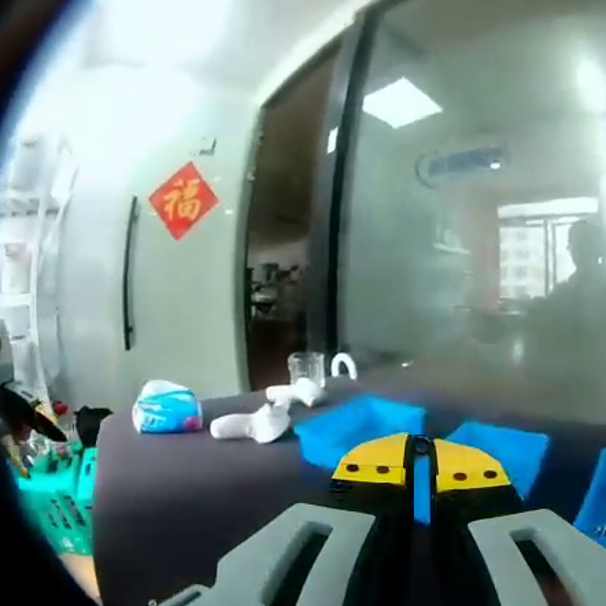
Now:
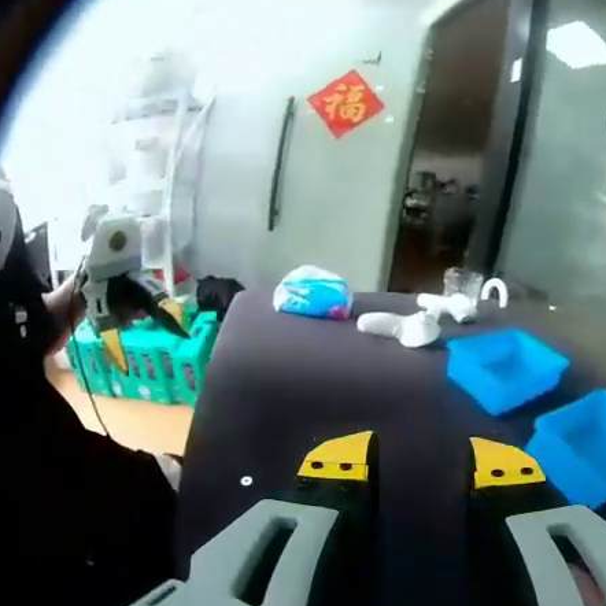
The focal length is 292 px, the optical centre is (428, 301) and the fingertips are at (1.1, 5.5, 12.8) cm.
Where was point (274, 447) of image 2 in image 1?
[168, 569]
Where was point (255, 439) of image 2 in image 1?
[151, 563]
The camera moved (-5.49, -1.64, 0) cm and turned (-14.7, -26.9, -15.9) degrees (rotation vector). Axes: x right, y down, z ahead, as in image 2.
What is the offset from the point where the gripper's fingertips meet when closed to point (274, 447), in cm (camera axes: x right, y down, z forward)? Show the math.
In image 1: (168, 569)
Lens distortion: too large to triangulate
Depth by eye ≈ 23.0 cm
Right of the camera ≈ -15.1 cm
Down from the camera ≈ 14.4 cm
Offset = (right, down, depth) - fingertips = (-15.1, 14.4, 23.0) - (1.1, 5.5, 12.8) = (-16.2, 8.9, 10.2) cm
If I closed now, would that point be between the fingertips? no
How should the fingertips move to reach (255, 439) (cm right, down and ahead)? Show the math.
In image 1: (151, 563)
Lens distortion: too large to triangulate
Depth by eye ≈ 23.0 cm
Right of the camera ≈ -17.4 cm
Down from the camera ≈ 13.9 cm
Offset = (right, down, depth) - fingertips = (-17.4, 13.9, 23.0) - (1.1, 5.5, 12.8) = (-18.5, 8.4, 10.2) cm
If I closed now, would that point be between the fingertips? no
